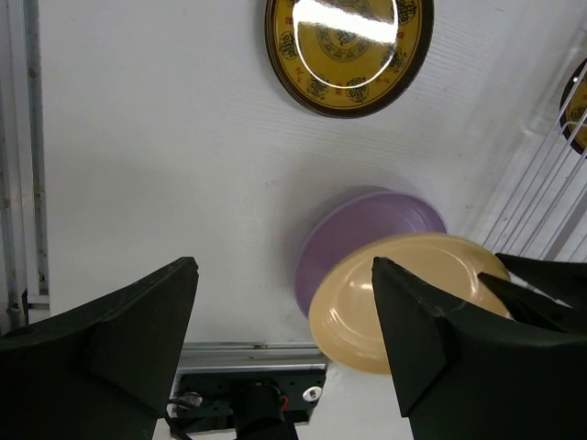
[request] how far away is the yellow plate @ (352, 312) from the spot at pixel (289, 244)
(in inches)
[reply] Approx. 4.0in.
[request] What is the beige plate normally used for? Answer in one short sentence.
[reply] It is normally used for serving food.
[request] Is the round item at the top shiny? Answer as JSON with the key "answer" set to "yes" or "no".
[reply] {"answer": "yes"}
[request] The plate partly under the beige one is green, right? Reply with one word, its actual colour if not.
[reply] Purple
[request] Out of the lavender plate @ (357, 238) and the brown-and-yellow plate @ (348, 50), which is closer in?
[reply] The brown-and-yellow plate.
